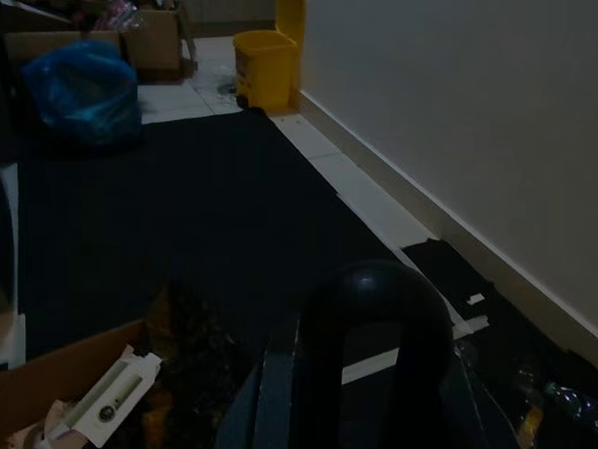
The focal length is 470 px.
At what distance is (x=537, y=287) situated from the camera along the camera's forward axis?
41.78 inches

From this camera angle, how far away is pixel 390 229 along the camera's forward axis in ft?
4.375

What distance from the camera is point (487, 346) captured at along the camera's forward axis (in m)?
1.013

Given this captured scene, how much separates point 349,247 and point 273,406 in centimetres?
118.9

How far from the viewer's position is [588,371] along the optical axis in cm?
95.4

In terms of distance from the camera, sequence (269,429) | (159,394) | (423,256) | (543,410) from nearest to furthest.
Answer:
1. (269,429)
2. (159,394)
3. (543,410)
4. (423,256)

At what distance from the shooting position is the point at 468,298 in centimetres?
113.0

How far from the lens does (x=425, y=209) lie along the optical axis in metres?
1.358

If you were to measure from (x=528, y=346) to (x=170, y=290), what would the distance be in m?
0.778

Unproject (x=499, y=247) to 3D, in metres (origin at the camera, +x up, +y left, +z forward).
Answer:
(-0.057, -0.497, 1.153)

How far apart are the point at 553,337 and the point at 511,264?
0.615 feet

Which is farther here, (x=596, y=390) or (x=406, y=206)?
(x=406, y=206)

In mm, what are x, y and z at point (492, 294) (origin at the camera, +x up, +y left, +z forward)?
(-174, -480, 1150)

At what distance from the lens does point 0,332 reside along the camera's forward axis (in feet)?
3.080

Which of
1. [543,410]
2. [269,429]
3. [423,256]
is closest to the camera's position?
[269,429]

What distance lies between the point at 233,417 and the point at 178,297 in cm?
71.9

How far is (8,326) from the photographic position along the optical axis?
954 mm

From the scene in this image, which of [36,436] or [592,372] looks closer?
[36,436]

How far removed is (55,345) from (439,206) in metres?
0.993

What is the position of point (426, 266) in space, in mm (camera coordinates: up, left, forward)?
(-108, -333, 1221)

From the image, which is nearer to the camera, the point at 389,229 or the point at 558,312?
the point at 558,312

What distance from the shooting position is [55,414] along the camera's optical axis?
73.1 cm

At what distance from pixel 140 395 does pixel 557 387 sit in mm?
787
